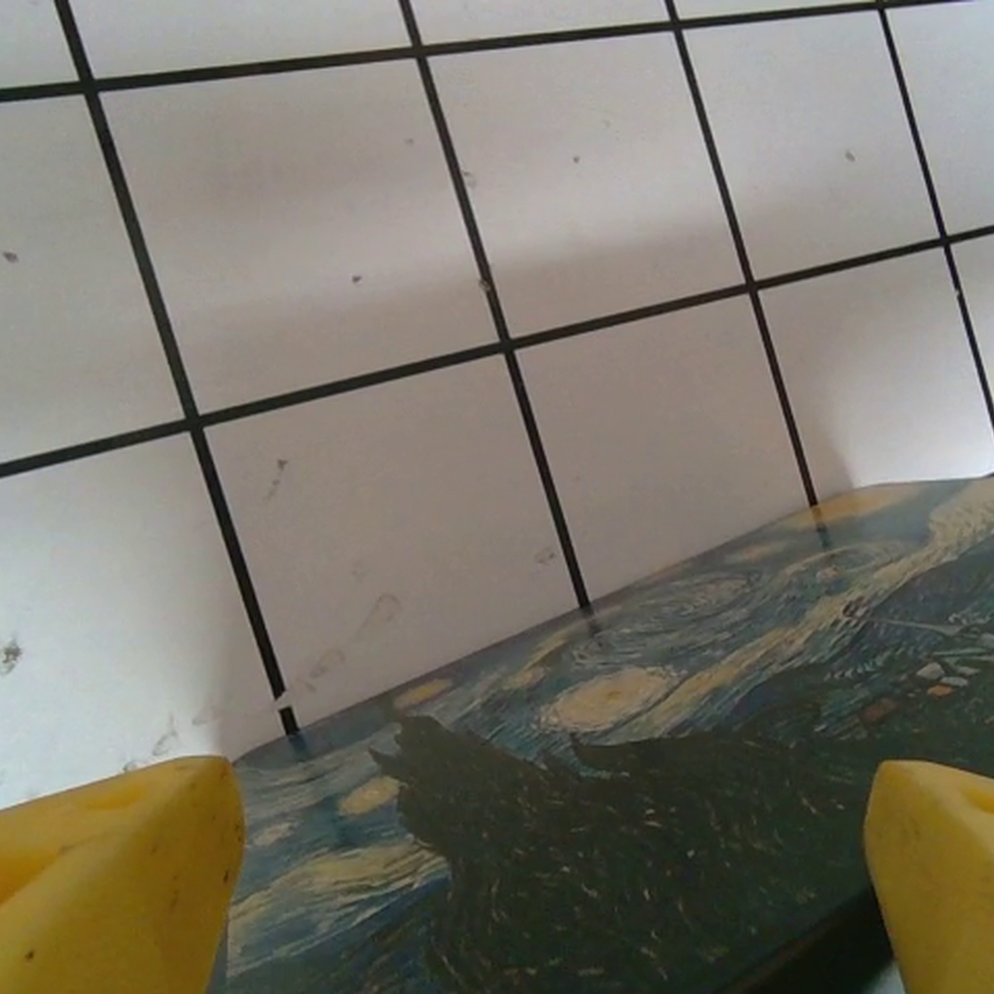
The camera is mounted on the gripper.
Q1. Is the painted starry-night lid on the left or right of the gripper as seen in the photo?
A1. Right.

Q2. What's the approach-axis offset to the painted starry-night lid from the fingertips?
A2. 90mm.

